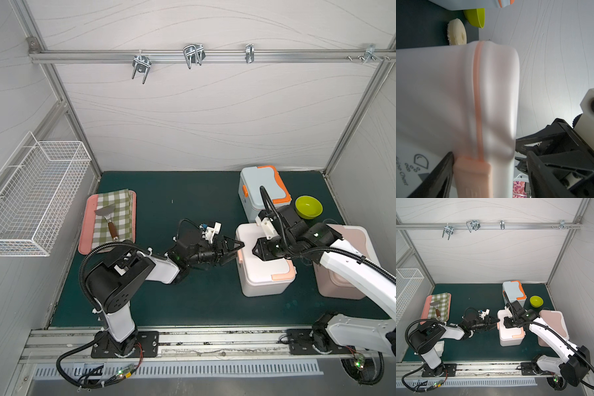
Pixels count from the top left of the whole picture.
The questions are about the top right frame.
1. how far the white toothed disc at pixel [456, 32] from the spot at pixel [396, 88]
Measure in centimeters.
20.7 centimeters.
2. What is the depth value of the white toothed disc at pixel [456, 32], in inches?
9.4 inches.
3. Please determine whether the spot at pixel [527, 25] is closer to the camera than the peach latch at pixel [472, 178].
No.
